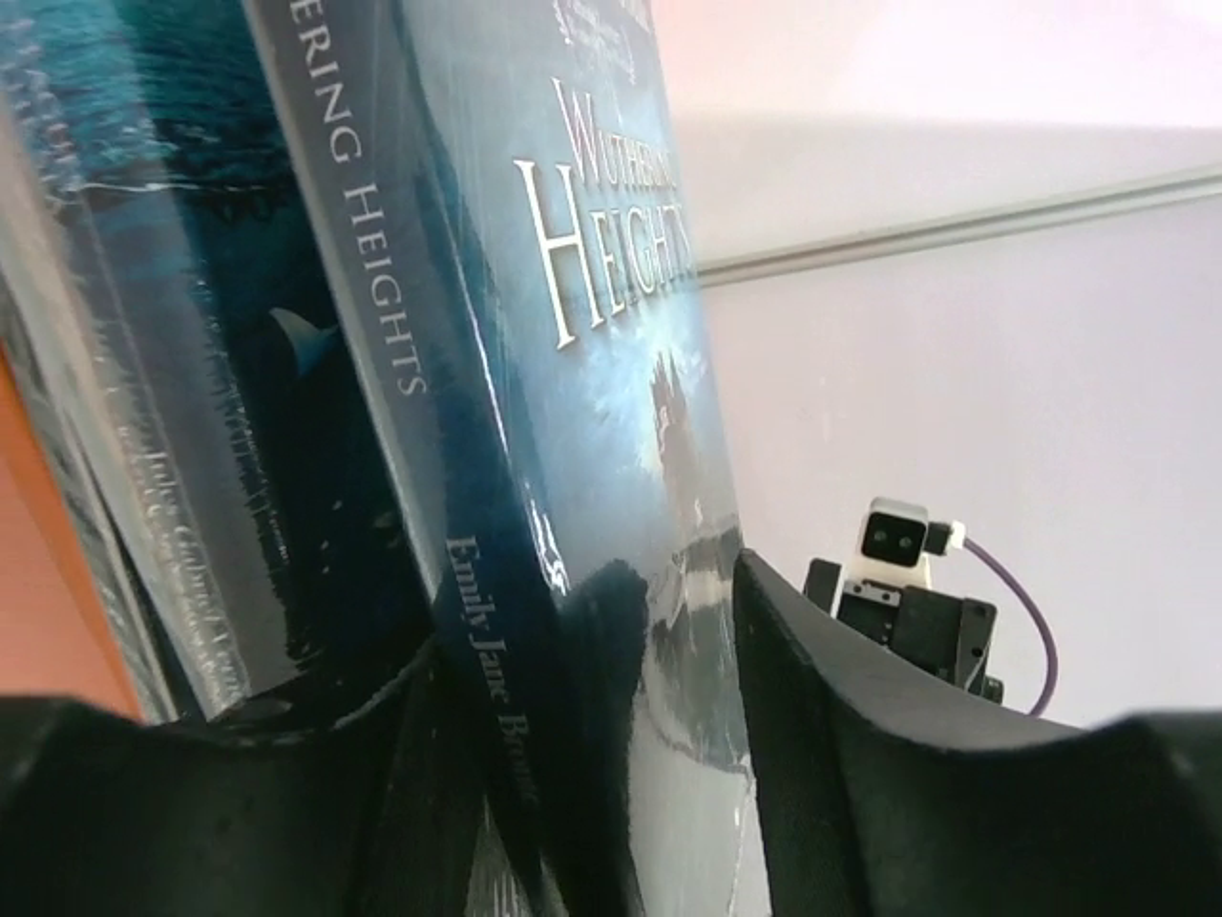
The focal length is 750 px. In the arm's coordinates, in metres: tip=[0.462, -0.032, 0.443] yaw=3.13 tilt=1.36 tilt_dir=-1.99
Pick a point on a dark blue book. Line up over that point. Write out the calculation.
Dark blue book: at (482, 148)
Where the gripper would land: (614, 554)
Offset right in the picture ≈ -0.068 m
Offset up in the picture ≈ 0.042 m
Picture right, in the arm's axes = (cos(yaw), sin(yaw)) = (cos(3.13), sin(3.13)) = (-1.000, 0.012)
Picture up, in the arm's axes = (-sin(yaw), cos(yaw)) = (-0.012, -1.000)
Move = offset right · picture right + offset up · picture up = -0.068 · (-1.000, 0.012) + 0.042 · (-0.012, -1.000) = (0.067, -0.043) m
Target = tip + move = (0.462, -0.032) + (0.067, -0.043) = (0.529, -0.075) m
Distance to move = √(0.067² + (-0.043)²) = 0.080 m
Already lined up (within 0.02 m)? 0.080 ≥ 0.02, so no
